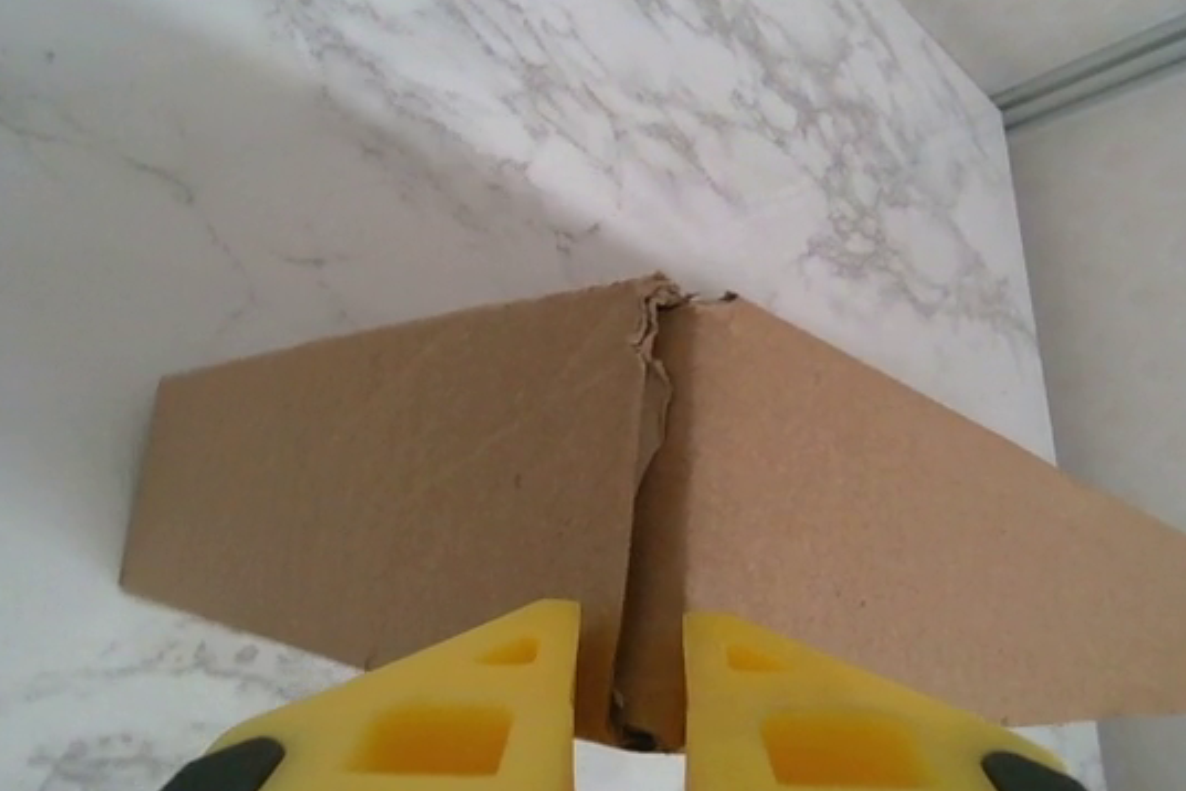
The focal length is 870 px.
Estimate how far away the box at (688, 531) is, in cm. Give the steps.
Physical size ≈ 5.4 cm
Edges: (631, 740), (751, 306)
Size in the image = √((751 − 631)² + (740 − 306)²) = 450 px
Distance from the camera = focal length × physical size ÷ size in the image = 870 × 5.4 ÷ 450 = 10.4 cm
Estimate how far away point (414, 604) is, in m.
0.122
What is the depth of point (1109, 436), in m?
0.741
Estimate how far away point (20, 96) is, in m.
0.199
